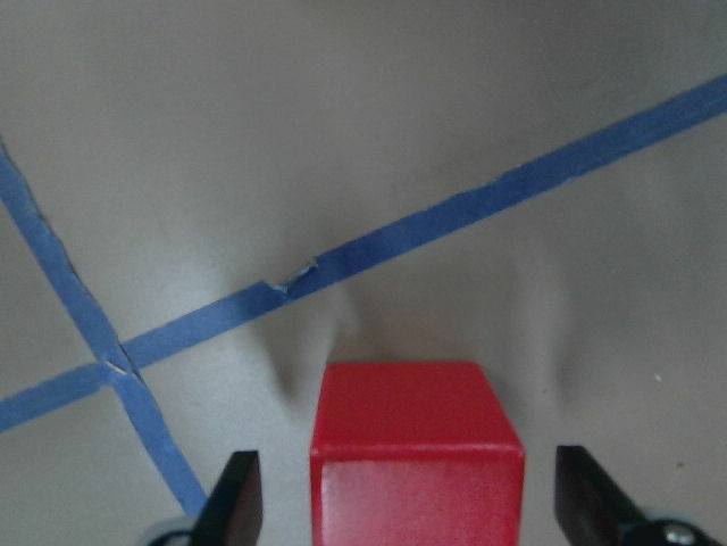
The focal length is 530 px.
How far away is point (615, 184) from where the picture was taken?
154mm

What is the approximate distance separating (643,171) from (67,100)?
0.543 ft

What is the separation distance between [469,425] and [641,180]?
88 millimetres

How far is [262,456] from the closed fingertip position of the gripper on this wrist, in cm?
4.8

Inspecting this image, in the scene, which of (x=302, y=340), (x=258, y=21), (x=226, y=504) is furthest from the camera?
(x=302, y=340)

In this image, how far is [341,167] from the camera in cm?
15.2

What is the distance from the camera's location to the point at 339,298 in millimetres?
162

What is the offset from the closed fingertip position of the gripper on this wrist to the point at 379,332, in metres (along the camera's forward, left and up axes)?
(0.004, 0.007, 0.039)

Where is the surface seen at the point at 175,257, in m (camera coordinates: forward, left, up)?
(0.159, 0.057, 0.005)

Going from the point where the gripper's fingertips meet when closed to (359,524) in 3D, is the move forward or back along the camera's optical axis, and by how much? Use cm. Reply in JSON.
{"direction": "back", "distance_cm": 3.8}

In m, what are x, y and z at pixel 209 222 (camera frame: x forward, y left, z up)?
(0.156, 0.046, 0.015)

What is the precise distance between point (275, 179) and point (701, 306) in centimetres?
13.5

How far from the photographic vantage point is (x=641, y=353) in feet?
0.545

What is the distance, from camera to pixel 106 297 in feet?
0.530

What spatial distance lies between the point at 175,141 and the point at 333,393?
3.31 inches

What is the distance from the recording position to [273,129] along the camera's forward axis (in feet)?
0.492

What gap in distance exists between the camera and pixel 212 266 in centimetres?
15.9

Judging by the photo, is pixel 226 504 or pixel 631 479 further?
pixel 631 479

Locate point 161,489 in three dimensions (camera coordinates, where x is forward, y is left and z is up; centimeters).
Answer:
(17.7, 6.9, -7.3)

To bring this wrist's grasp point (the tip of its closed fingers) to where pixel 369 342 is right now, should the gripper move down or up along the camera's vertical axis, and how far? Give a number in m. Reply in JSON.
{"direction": "up", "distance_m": 0.036}

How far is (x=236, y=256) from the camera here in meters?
0.159

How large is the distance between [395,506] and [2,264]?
0.135 metres

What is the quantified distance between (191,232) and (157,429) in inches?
2.63

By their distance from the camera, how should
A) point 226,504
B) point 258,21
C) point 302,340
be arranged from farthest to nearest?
1. point 302,340
2. point 258,21
3. point 226,504

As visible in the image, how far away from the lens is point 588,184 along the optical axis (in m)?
0.154

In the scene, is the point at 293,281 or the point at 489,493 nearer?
the point at 489,493

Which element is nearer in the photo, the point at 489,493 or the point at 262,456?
the point at 489,493
